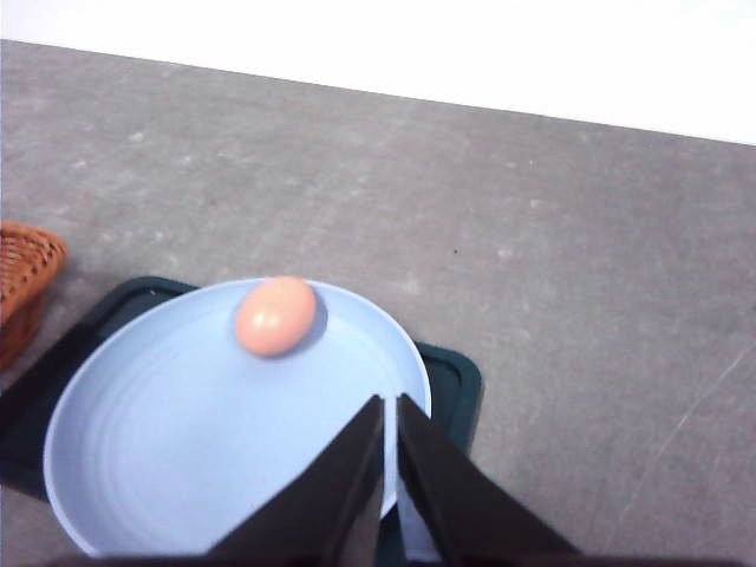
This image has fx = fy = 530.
<question>Moving the basket seen at (32, 254) the greatest distance sideways to touch a side border, which border, left or right, would it touch?</question>
<answer>right</answer>
<question>Suppose the image were accidentally flipped left-to-right. On which side of centre would the black tray seen at (27, 402) then be, right or left?</question>
<answer>right</answer>
